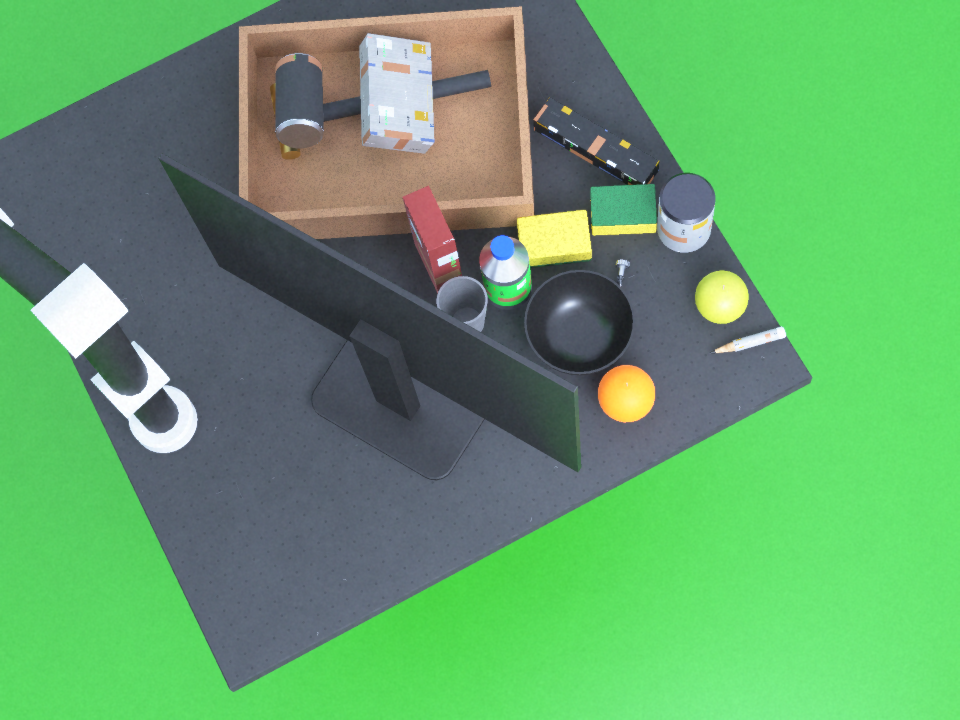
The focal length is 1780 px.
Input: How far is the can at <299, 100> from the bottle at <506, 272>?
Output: Measured in 3D, the distance from the can at <299, 100> to the bottle at <506, 272> is 0.39 m.
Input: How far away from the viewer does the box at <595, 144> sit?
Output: The z-distance from the camera to the box at <595, 144> is 2.47 m.
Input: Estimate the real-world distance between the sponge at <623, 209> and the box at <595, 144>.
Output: From the sponge at <623, 209> to the box at <595, 144> it is 0.11 m.
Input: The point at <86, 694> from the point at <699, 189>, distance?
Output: A string stretched from the point at <86, 694> to the point at <699, 189> would measure 1.44 m.
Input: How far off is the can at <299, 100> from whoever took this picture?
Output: The distance from the camera to the can at <299, 100> is 2.46 m.
